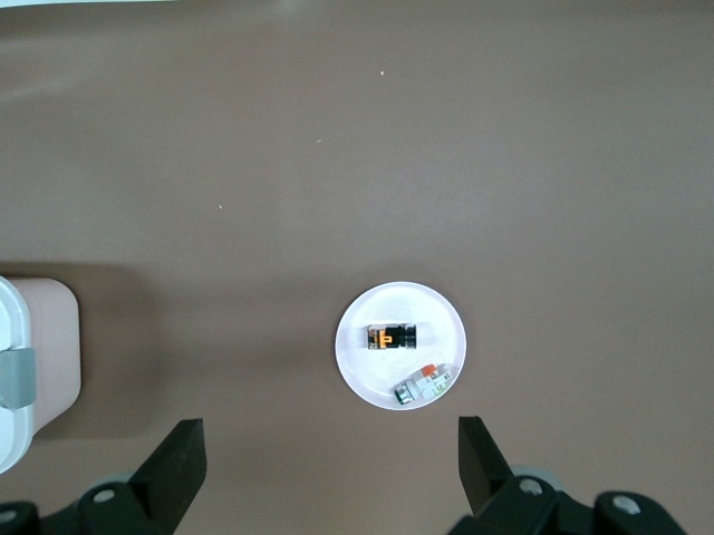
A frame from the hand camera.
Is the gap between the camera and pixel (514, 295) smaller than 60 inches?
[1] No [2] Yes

2

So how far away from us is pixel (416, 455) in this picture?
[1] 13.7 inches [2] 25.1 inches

2

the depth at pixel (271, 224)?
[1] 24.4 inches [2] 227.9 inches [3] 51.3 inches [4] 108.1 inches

1

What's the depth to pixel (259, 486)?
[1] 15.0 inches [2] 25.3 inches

2

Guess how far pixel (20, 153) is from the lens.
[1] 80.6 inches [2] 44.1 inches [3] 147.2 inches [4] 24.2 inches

4

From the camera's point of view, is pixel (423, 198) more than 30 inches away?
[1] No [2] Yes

1

